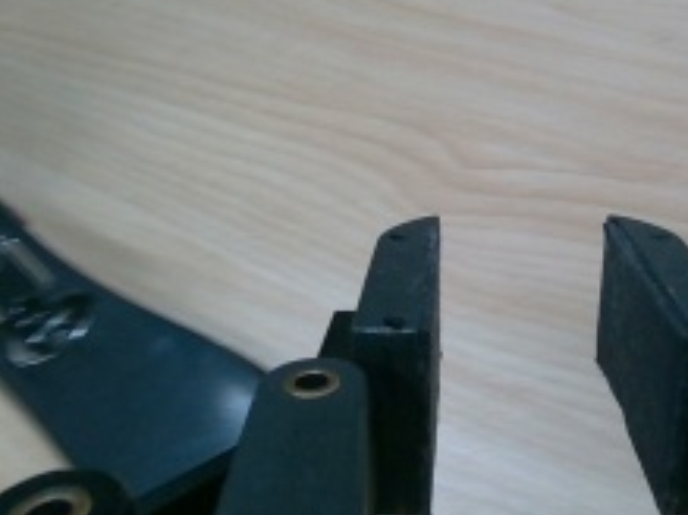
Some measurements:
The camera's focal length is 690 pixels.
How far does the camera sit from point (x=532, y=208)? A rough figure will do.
22 centimetres.
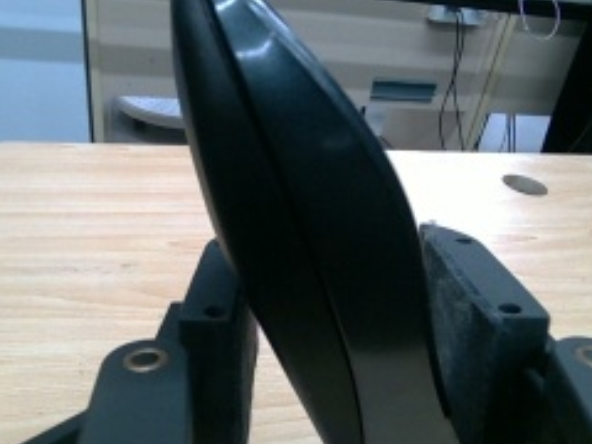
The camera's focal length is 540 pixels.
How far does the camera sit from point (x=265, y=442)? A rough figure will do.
26 centimetres.
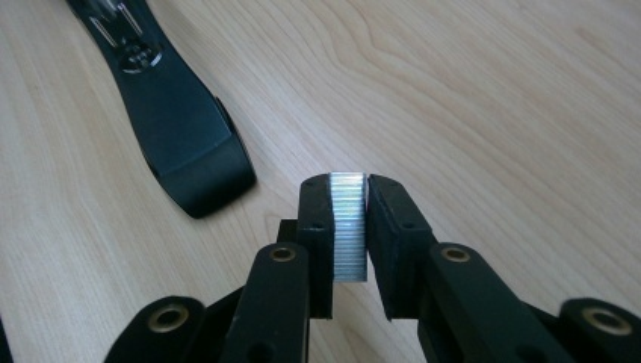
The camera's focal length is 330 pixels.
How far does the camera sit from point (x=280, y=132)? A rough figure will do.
19 centimetres.
